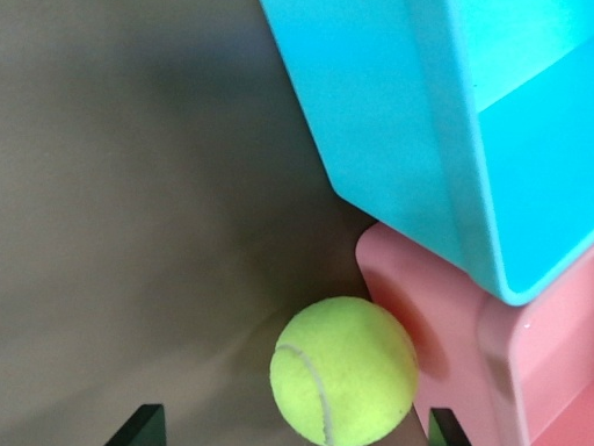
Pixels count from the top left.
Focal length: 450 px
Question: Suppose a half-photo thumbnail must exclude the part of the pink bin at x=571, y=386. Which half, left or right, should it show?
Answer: left

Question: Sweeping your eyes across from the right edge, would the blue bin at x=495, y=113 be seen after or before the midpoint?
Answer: before

